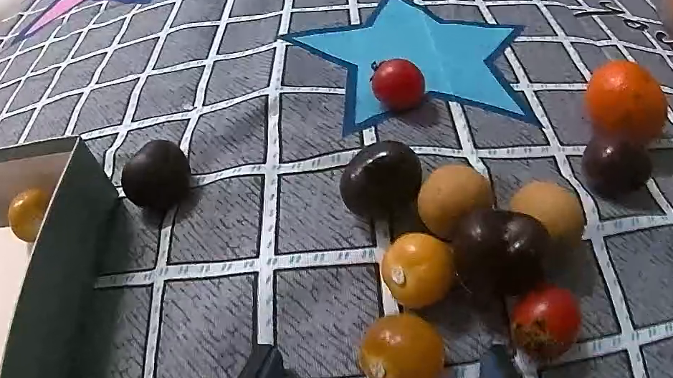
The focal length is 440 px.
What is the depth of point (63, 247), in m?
0.119
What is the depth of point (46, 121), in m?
0.190
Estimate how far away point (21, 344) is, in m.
0.093
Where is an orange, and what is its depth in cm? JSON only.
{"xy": [627, 104], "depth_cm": 15.4}
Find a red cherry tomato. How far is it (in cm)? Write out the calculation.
Pixel: (396, 81)
Edges: (370, 85), (425, 85)
Apparent size = 425 - 370 = 55 px
Physical size ~ 2.3 cm
Depth = focal length * physical size / apparent size = 440 * 2.3 / 55 = 18.4 cm
